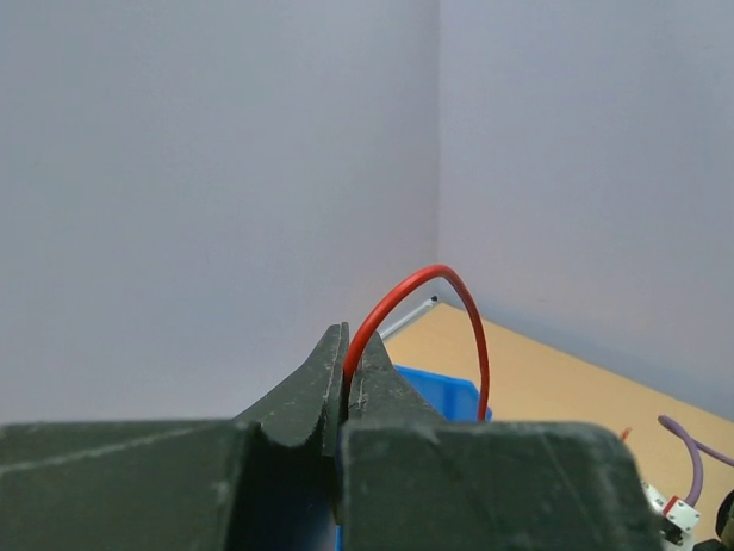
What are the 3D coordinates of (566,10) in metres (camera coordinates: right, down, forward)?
(0.302, -0.402, 0.704)

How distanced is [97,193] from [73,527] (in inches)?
22.91

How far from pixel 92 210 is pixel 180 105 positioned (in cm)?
16.0

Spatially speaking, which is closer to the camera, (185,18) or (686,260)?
(185,18)

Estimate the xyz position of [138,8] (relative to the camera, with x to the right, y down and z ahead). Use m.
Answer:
(-0.242, -0.282, 0.497)

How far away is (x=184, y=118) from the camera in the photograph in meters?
0.57

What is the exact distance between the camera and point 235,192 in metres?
0.65

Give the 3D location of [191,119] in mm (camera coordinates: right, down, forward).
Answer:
(-216, -191, 576)

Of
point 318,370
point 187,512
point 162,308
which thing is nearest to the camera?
point 187,512

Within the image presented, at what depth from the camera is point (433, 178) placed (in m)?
0.98

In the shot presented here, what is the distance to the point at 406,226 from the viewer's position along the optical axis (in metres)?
0.96

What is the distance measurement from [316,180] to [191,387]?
37.3 cm

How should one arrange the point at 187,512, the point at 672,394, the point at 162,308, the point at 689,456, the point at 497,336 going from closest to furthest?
the point at 187,512 → the point at 162,308 → the point at 689,456 → the point at 672,394 → the point at 497,336

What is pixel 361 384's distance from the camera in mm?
96

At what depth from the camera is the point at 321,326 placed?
869 mm

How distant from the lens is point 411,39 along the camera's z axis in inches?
31.72

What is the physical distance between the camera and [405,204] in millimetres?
937

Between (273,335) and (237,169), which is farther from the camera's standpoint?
(273,335)

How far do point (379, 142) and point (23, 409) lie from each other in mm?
643

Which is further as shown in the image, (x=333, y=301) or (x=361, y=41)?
(x=333, y=301)

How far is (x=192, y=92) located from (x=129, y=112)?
80 mm

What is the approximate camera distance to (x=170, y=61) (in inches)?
21.17
